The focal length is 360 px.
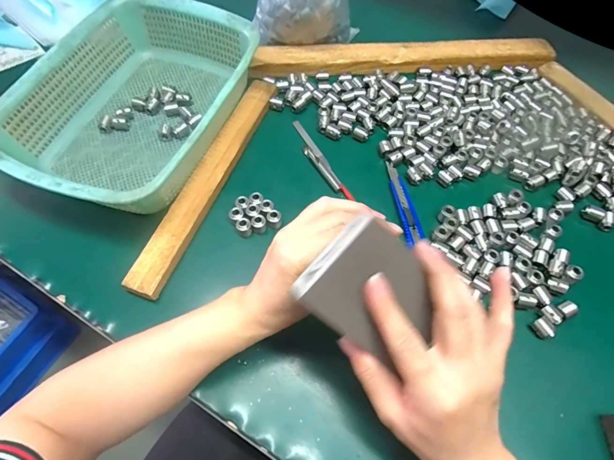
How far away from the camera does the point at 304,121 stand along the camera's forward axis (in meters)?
0.494

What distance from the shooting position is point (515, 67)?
519 millimetres

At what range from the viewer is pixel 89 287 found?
2.188ft

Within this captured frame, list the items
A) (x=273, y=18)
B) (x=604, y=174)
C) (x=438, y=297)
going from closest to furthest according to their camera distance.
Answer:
(x=438, y=297) < (x=604, y=174) < (x=273, y=18)

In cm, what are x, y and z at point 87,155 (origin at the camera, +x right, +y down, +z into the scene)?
(-26.8, -9.1, 43.9)

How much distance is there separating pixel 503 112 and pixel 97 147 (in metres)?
0.528

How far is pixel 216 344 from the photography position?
281mm

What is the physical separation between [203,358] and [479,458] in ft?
0.671

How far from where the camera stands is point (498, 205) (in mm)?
413

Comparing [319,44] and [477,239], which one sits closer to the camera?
[477,239]

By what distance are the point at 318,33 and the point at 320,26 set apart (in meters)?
0.012

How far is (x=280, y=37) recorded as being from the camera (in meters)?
0.520

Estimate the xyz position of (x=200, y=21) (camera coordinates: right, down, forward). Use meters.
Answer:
(-0.137, -0.269, 0.463)

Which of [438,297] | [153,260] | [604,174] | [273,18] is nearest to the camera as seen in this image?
[438,297]

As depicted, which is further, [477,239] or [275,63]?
[275,63]

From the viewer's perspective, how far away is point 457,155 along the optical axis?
0.442 m

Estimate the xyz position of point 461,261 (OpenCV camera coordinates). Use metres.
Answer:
(0.162, 0.033, 0.376)

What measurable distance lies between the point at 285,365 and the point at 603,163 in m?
0.446

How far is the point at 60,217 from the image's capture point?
62.7cm

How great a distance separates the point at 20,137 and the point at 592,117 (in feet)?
2.317

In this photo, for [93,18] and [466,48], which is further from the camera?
[466,48]

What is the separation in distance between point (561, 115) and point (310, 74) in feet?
1.129

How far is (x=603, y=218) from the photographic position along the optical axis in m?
0.406
